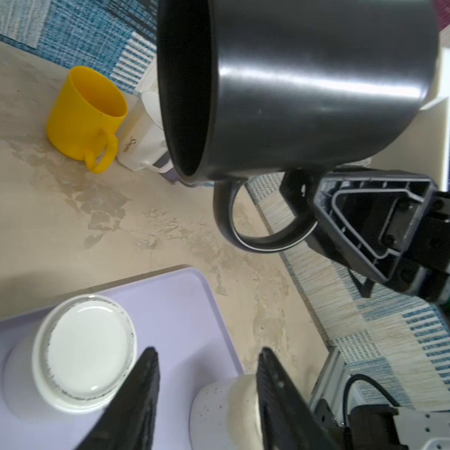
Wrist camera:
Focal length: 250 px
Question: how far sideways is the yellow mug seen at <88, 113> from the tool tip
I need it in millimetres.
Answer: Left 149 mm

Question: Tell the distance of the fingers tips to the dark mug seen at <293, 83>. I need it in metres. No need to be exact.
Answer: About 0.10 m

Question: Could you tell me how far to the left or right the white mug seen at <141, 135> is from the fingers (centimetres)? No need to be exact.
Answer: Left 10 cm

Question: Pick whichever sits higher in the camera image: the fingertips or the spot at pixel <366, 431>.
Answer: The fingertips

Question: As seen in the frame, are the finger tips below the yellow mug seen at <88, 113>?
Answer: Yes

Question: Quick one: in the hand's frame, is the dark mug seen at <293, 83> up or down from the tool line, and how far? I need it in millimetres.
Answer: Up 87 mm

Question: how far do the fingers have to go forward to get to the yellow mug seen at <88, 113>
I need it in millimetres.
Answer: About 279 mm

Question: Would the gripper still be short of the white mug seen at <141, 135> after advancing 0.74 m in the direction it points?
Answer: No

